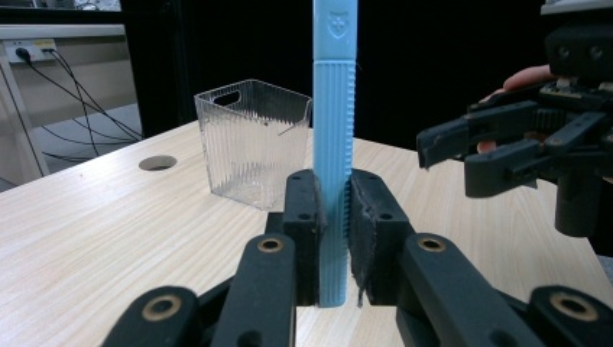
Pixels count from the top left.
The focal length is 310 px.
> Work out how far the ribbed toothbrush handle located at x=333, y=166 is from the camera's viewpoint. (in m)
0.087
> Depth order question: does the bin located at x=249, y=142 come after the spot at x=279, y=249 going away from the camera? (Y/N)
Y
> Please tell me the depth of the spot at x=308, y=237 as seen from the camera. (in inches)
2.6
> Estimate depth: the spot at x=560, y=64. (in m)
0.205
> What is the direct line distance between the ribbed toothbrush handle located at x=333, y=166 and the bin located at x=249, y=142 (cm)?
23.7
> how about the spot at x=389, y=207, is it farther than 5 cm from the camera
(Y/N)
Y
